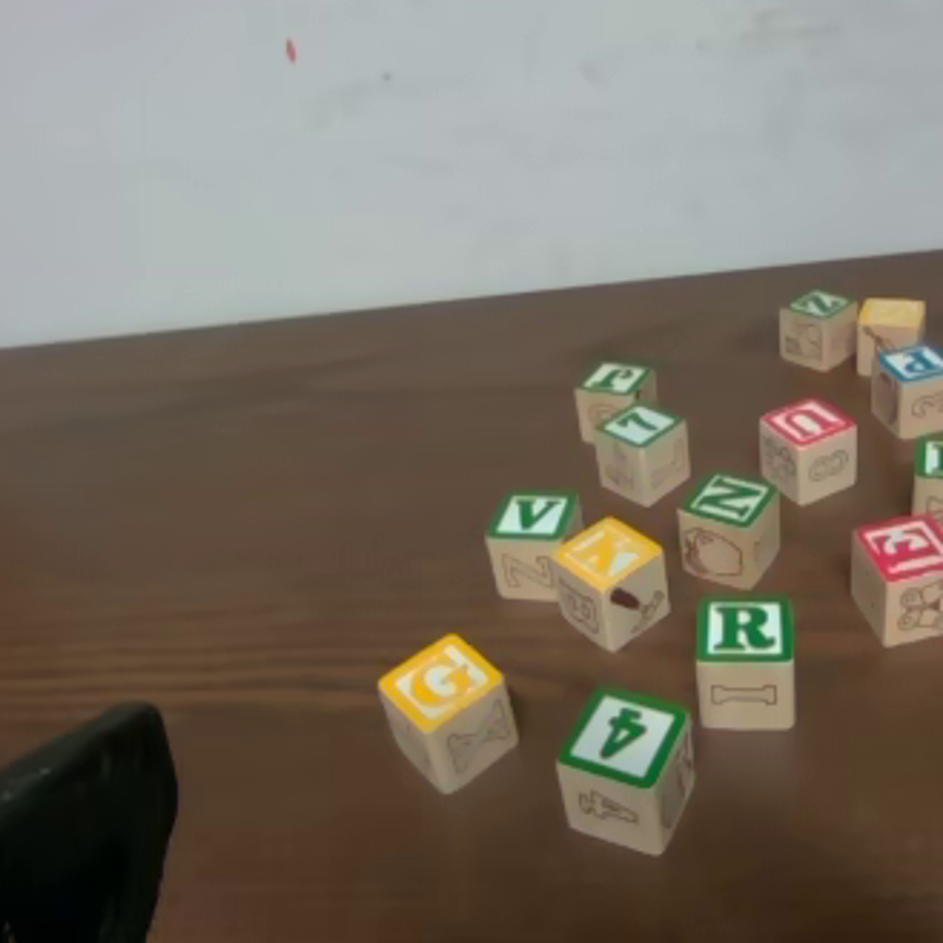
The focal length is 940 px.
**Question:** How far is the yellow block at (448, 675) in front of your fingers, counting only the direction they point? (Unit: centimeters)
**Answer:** The yellow block at (448, 675): 15.7 centimeters.

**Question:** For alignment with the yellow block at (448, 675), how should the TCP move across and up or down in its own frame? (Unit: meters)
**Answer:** It's 0.051 meters to the left and 0.125 meters down.

